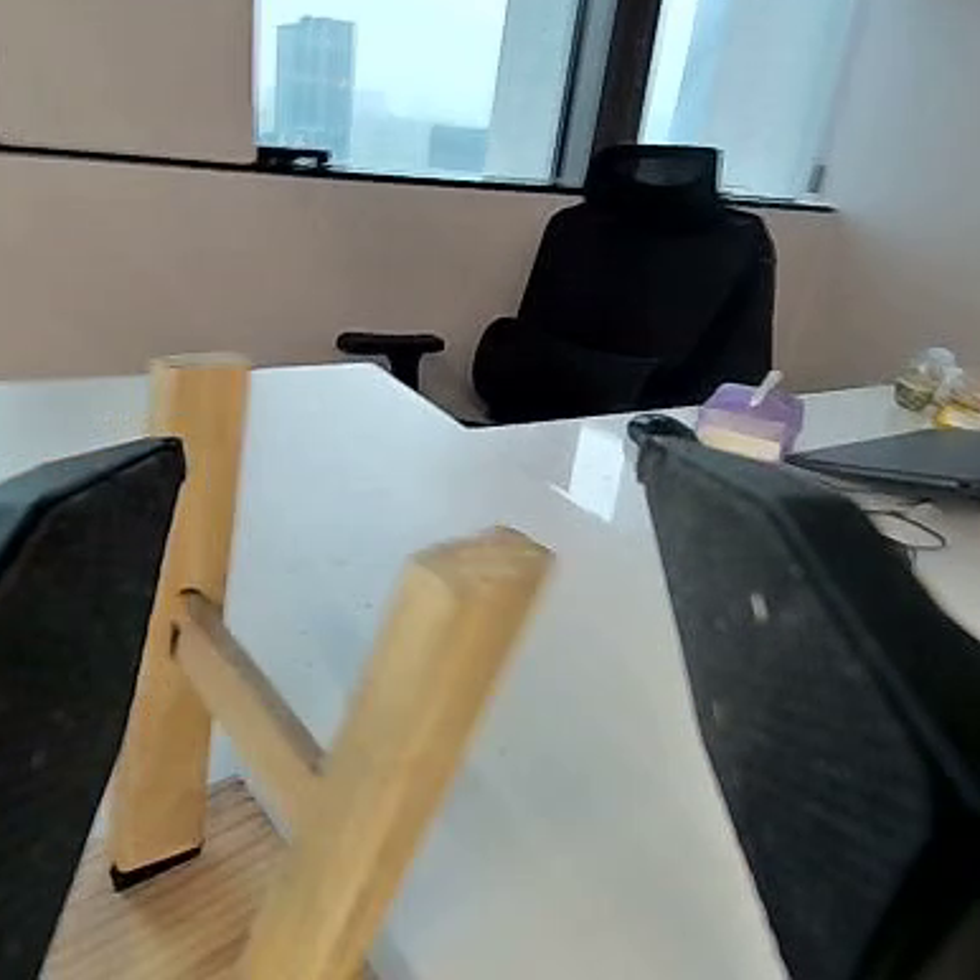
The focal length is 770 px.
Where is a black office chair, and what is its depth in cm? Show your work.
Location: (635, 311)
Edges: (526, 289), (776, 262)
Size in the image = √((776 − 526)² + (289 − 262)²) = 251 px
Physical size ≈ 51.0 cm
Distance = focal length × physical size / size in the image = 770 × 51.0 / 251 = 156.5 cm
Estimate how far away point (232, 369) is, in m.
0.234
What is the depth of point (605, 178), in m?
1.647
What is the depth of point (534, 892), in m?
0.354
